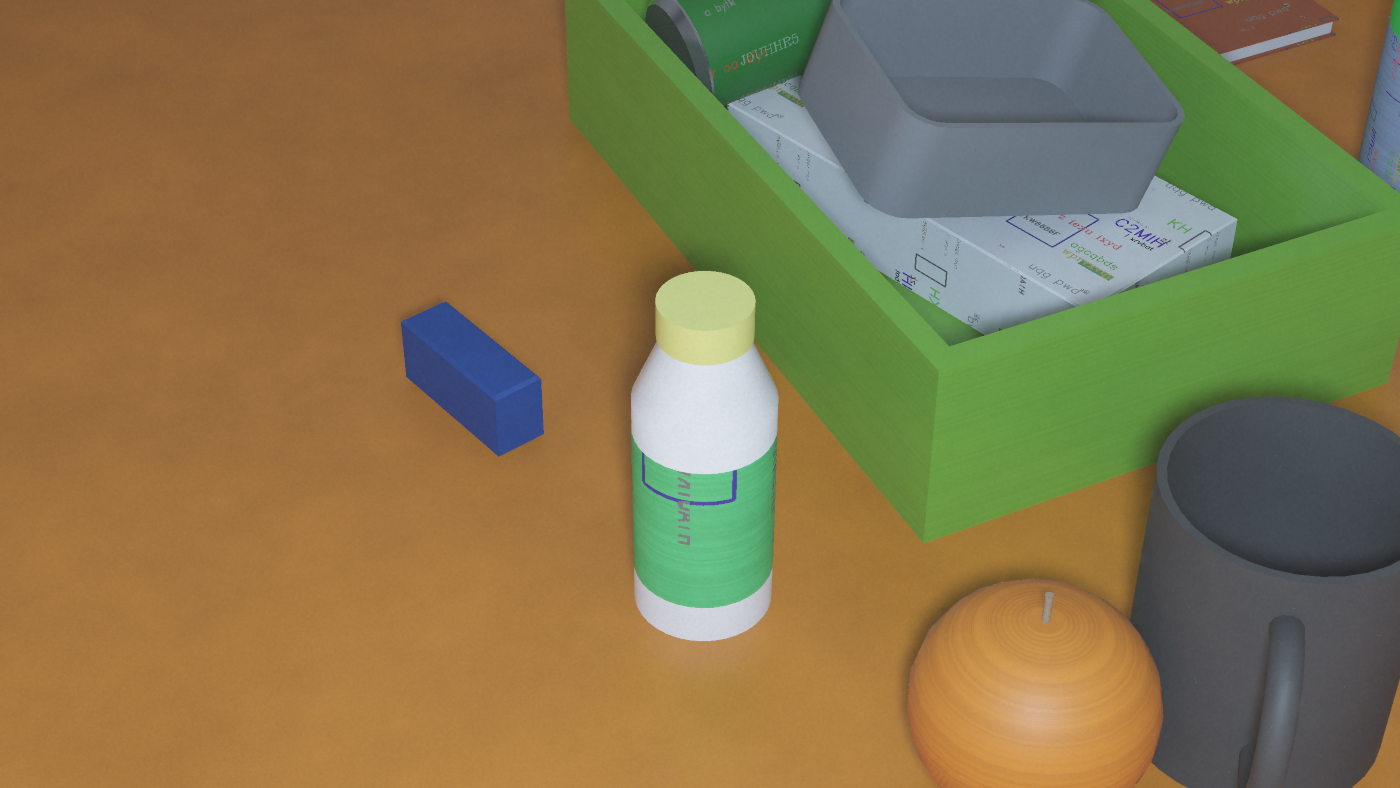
- Is distance camera to the tray seen at (988, 85) smaller than 20 inches? Reply YES or NO.
- NO
- Tell me the distance from the camera to the mug seen at (1264, 620). Use a full sentence.
- The z-distance from the camera to the mug seen at (1264, 620) is 25.2 inches.
- Please compare the block seen at (473, 378) and the bottle seen at (704, 463) and say which is nearer to the camera. Use a full sentence.
- Comparing how far the block seen at (473, 378) and the bottle seen at (704, 463) are from the camera, the nearer is the bottle.
- Let me know whether the surface at (823, 144) is farther from the camera than 50 inches. Reply YES or NO.
- NO
- Estimate depth: the surface at (765, 602). Use a full sentence.
- From the lens, the surface at (765, 602) is about 29.4 inches away.
